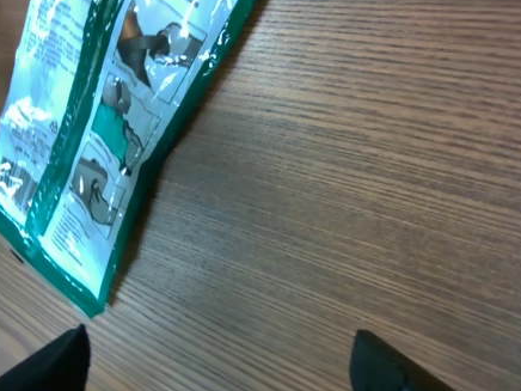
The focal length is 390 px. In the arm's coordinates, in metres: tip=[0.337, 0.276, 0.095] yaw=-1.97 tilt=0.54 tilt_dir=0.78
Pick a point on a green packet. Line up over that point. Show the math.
Green packet: pixel (121, 52)
Spot straight below the gripper: (328, 235)
Offset right in the picture ≈ -0.113 m
Offset up in the picture ≈ 0.088 m
Picture right, in the arm's axes = (cos(yaw), sin(yaw)) = (cos(-1.97), sin(-1.97)) = (-0.389, -0.921)
Picture up, in the arm's axes = (-sin(yaw), cos(yaw)) = (0.921, -0.389)
Move = offset right × picture right + offset up × picture up = -0.113 × (-0.389, -0.921) + 0.088 × (0.921, -0.389) = (0.125, 0.070) m
Target = tip + move = (0.337, 0.276) + (0.125, 0.070) = (0.462, 0.346) m
Length of the move = √(0.125² + 0.070²) = 0.143 m
Already lined up (within 0.02 m)? 0.143 ≥ 0.02, so no
